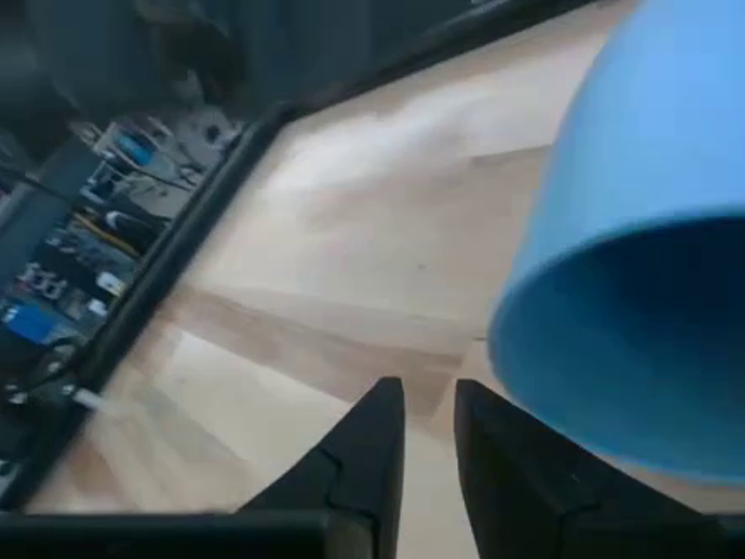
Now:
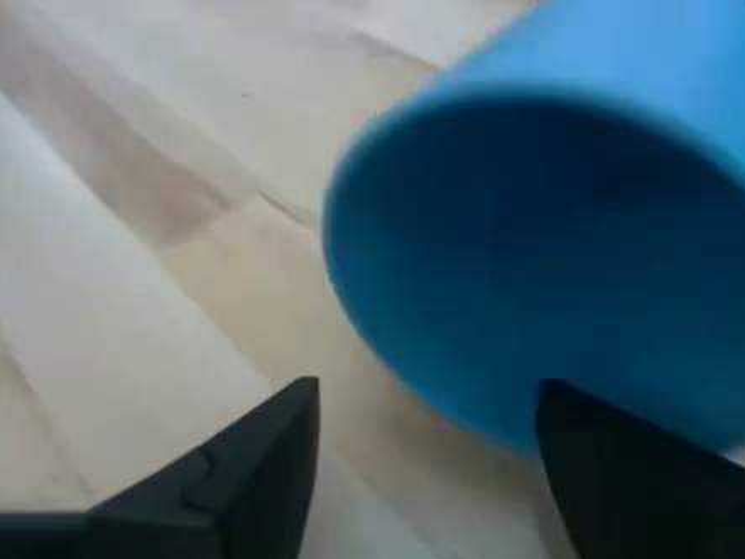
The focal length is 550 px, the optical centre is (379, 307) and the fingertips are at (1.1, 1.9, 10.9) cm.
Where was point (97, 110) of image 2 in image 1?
[325, 340]
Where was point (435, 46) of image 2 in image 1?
[539, 128]
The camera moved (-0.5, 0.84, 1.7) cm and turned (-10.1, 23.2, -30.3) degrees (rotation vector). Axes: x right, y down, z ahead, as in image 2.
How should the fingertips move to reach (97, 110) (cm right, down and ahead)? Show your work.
Same point in image 1: (325, 340)
Lens distortion: small, but the point shifts too little to triangulate reliably
Estimated depth ≈ 20.4 cm
Right of the camera ≈ -10.6 cm
Down from the camera ≈ -7.4 cm
From the fingertips = (right, down, depth) − fingertips = (-10.6, -7.4, 20.4) − (1.1, 1.9, 10.9) = (-11.7, -9.3, 9.5) cm
Would the fingertips close on that exact spot? no
